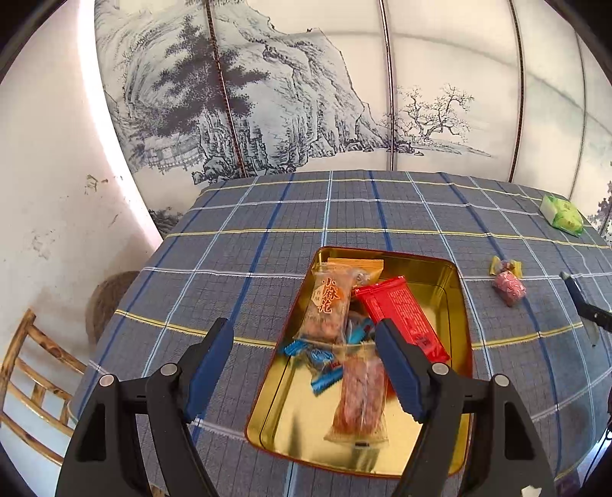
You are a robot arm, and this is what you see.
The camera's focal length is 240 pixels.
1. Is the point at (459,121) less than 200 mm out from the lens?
No
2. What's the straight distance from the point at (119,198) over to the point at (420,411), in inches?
About 44.1 in
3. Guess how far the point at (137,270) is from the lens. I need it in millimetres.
About 871 mm
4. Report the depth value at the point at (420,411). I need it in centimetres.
About 5.7 cm
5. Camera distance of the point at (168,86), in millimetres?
About 505 mm
